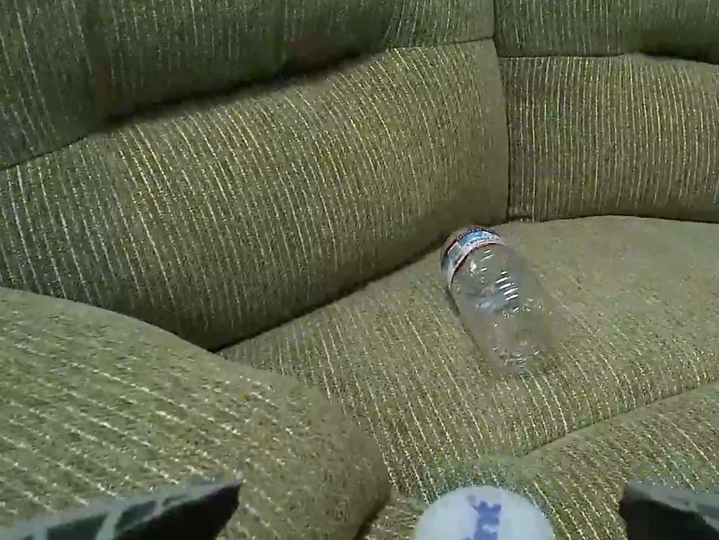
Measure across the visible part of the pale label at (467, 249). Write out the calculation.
Actual size ≈ 5.4 cm
Endpoints: (442, 271), (489, 231)
Size in pixels = √((489 − 442)² + (271 − 231)²) = 62 px
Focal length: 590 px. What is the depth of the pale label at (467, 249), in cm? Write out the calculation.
Distance from the camera = focal length × actual size / size in pixels = 590 × 5.4 / 62 = 51.4 cm
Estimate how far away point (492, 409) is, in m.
0.43
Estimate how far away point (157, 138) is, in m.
0.47
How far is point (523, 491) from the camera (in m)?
0.37
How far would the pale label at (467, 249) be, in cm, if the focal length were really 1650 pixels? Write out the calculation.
Distance from the camera = focal length × actual size / size in pixels = 1650 × 5.4 / 62 = 143.7 cm
